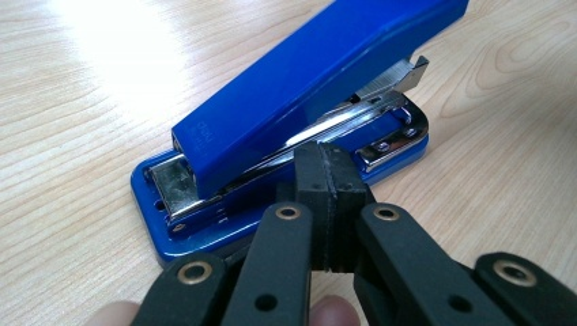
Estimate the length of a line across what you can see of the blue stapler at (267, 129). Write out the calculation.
Real size ≈ 13.1 cm
Endpoints: (133, 188), (426, 60)
Apparent size = √((426 - 133)² + (188 - 60)²) = 320 px
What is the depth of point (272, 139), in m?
0.098
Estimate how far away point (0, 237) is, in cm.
10.7
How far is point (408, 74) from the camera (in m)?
0.127
